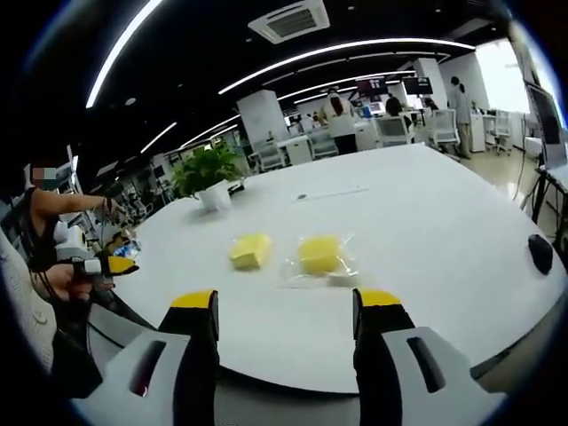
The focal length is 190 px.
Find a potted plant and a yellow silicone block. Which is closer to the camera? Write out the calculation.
Potted plant: pixel (201, 177), depth ≈ 79.3 cm
Yellow silicone block: pixel (249, 252), depth ≈ 40.5 cm
Depths: 40.5 < 79.3
Closer to the camera: yellow silicone block
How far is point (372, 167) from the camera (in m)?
0.768
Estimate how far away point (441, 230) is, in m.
0.294
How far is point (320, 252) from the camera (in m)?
0.336
